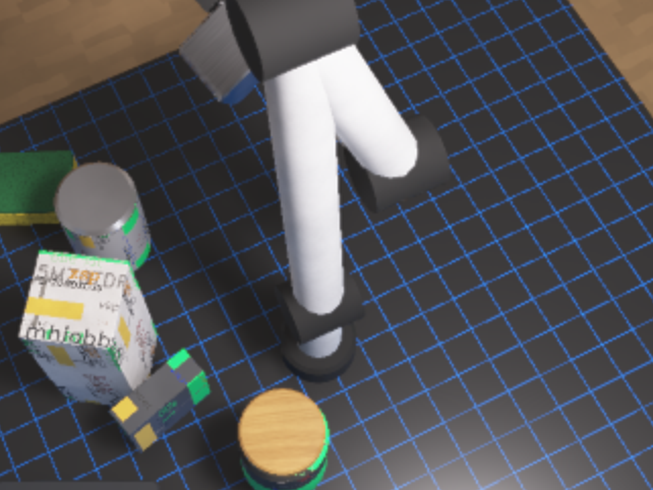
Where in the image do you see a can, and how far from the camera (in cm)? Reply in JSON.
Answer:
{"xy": [102, 214], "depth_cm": 95.7}

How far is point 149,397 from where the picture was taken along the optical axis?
93.3 centimetres

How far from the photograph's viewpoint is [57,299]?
0.844 metres

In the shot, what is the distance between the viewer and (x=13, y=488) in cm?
95.8

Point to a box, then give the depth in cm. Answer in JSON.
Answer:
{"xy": [88, 326], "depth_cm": 83.6}

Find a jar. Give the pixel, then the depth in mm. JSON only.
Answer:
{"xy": [283, 444], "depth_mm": 878}

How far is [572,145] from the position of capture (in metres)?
1.116

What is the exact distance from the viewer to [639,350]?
1.034m

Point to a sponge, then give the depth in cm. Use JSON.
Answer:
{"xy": [17, 186], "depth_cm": 105.2}

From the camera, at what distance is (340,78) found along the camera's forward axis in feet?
2.103

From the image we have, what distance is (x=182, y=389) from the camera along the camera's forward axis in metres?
0.936
